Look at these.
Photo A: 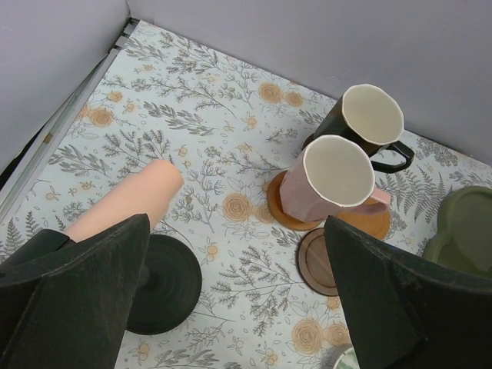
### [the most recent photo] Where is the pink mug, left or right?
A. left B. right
B

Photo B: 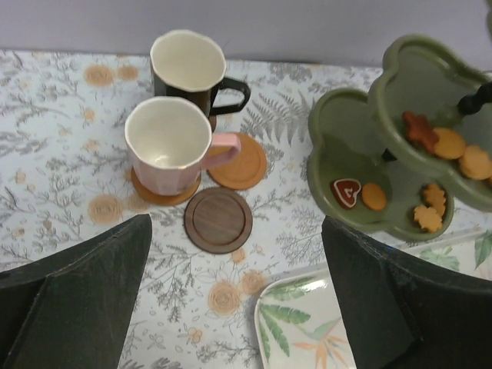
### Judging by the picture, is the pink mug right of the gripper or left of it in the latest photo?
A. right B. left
B

